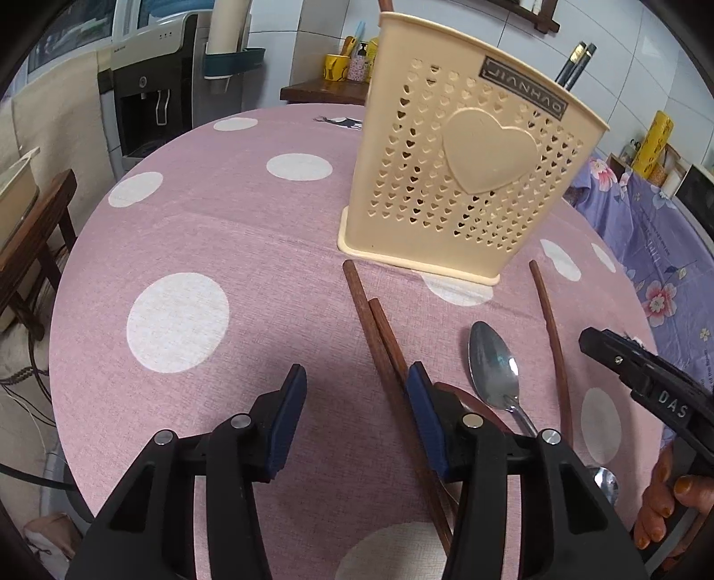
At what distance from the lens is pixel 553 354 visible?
0.172 metres

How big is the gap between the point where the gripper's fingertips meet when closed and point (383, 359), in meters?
0.019

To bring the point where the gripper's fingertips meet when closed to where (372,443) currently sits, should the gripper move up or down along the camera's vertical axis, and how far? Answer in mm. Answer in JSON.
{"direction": "down", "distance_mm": 33}

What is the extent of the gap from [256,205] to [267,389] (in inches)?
6.00

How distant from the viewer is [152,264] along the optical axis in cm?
15.1

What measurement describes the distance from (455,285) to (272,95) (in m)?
0.820

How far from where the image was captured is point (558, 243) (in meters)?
0.290

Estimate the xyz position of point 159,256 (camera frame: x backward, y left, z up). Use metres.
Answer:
(-0.157, 0.142, 0.031)

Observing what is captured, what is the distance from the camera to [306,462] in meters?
0.106

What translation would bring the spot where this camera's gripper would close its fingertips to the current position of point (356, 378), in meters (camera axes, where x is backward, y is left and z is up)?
(-0.006, 0.000, -0.006)

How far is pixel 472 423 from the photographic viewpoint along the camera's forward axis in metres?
0.072

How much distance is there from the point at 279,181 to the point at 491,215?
0.187m

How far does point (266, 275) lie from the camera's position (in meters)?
0.165

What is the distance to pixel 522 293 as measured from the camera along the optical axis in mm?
206

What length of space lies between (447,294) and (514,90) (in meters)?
0.138

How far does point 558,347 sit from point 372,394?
0.159 metres

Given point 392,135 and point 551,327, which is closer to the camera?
point 392,135

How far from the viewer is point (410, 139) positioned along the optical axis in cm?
12.0

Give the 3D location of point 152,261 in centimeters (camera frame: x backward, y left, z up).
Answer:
(-15.3, 14.5, 2.7)

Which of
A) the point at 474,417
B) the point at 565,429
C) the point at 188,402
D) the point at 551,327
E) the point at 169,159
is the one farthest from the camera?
the point at 169,159

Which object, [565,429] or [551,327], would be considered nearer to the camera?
[565,429]

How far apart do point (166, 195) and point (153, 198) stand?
0.014m

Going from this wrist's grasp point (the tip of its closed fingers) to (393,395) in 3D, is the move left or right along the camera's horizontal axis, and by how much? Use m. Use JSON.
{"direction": "right", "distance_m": 0.019}

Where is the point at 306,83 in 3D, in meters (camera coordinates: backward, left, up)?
(-0.642, 0.159, 0.671)

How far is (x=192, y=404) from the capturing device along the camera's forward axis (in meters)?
0.109

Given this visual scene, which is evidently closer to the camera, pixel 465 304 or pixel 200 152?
pixel 465 304

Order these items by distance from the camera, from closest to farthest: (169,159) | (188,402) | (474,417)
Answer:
(474,417) → (188,402) → (169,159)
